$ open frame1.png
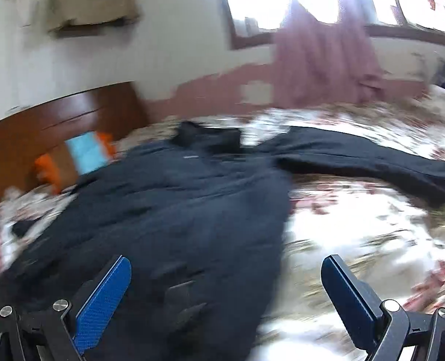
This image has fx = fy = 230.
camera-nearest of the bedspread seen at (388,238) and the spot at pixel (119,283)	the spot at pixel (119,283)
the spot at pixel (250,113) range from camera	1168 mm
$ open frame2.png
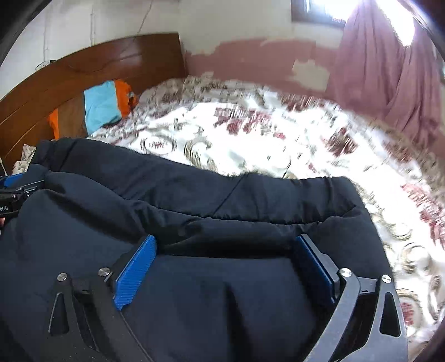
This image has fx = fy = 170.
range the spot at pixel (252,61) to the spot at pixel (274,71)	158 mm
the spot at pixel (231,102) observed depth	653 mm
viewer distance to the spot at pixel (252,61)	828 mm
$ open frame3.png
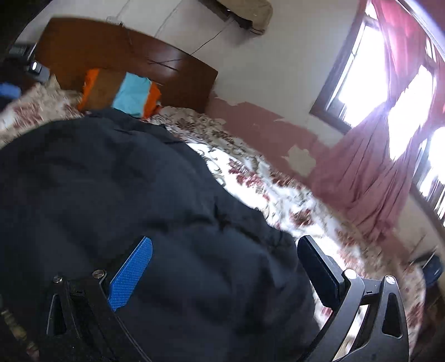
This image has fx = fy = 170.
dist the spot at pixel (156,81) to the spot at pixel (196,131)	468 mm
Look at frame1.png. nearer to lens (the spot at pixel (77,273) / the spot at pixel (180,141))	the spot at pixel (77,273)
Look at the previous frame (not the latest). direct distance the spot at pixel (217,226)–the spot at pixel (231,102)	662 mm
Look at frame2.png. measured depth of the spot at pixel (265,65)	800 mm
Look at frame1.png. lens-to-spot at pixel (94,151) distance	1144 mm
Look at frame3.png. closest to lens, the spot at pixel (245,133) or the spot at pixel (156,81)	the spot at pixel (156,81)
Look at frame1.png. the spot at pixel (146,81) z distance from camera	1687 mm
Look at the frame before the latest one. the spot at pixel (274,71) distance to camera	796 mm
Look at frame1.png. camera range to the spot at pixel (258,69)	1335 mm
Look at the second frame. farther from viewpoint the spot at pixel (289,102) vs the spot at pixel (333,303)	the spot at pixel (289,102)
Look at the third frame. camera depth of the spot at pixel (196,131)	1054 mm
